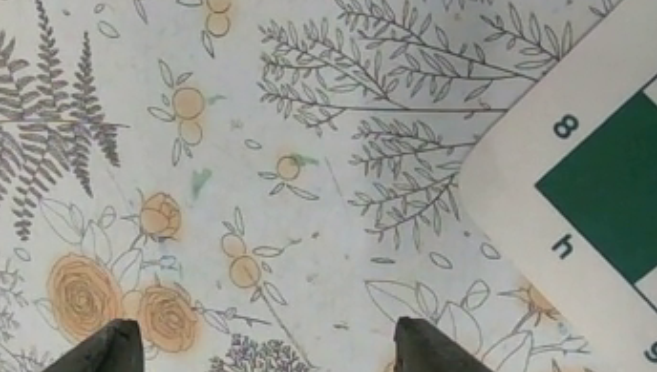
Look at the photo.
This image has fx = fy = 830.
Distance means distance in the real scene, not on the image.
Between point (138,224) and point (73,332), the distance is 6.4 cm.
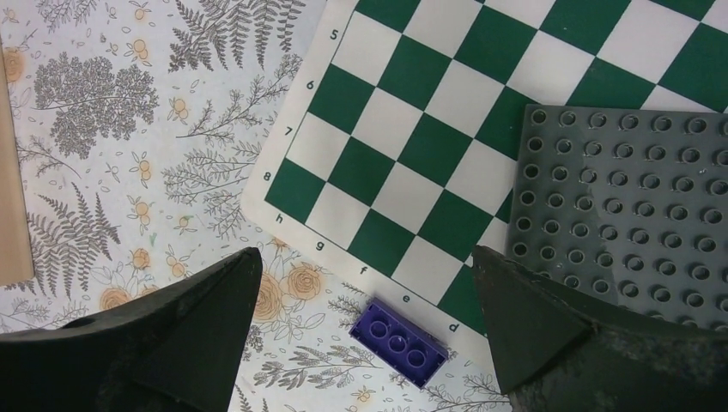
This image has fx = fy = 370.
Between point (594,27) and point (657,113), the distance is 6.2 cm.
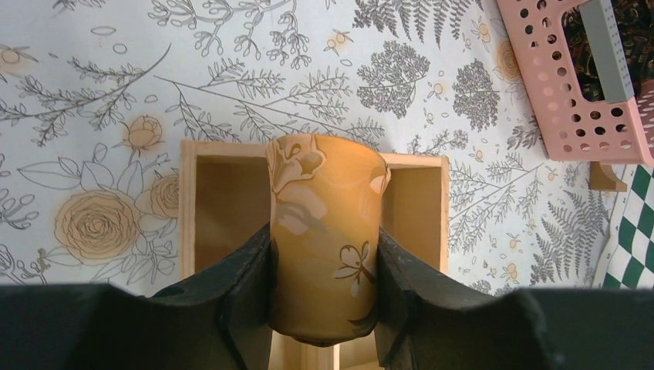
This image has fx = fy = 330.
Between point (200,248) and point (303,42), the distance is 15.3 cm.
